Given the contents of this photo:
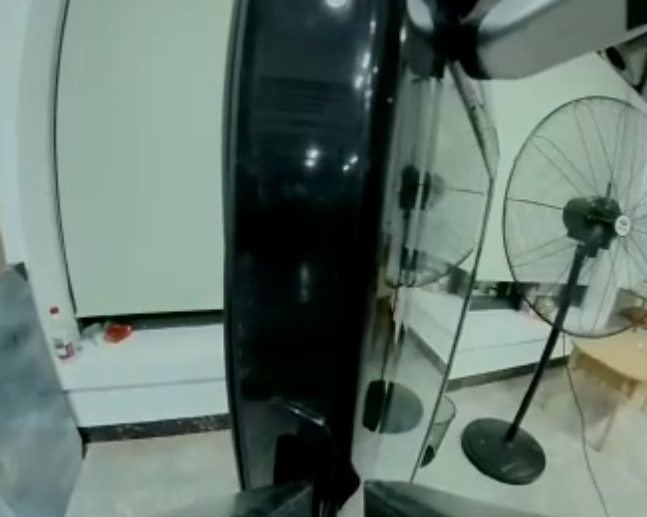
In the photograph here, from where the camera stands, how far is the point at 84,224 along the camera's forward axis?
1031 mm

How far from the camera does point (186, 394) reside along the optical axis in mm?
1087

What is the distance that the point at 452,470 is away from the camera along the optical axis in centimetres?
99.7

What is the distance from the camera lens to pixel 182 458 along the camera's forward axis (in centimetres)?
99.8

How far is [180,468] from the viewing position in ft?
3.12

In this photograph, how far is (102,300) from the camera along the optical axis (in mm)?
1095

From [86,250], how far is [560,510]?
2.21 m

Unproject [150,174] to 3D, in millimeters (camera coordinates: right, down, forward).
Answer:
(-647, -340, 1085)

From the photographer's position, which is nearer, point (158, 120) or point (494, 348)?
point (158, 120)

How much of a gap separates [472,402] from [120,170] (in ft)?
6.47

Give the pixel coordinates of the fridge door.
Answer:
(310, 154)

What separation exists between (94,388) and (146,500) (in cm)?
48.5

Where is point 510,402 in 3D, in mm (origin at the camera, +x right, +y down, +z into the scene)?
(1087, 782, 1422)

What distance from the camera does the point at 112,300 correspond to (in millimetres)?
1109

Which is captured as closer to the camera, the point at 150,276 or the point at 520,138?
the point at 150,276

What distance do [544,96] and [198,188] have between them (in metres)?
1.96

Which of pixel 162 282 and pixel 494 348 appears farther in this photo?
pixel 494 348

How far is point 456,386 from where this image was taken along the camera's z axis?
1487mm
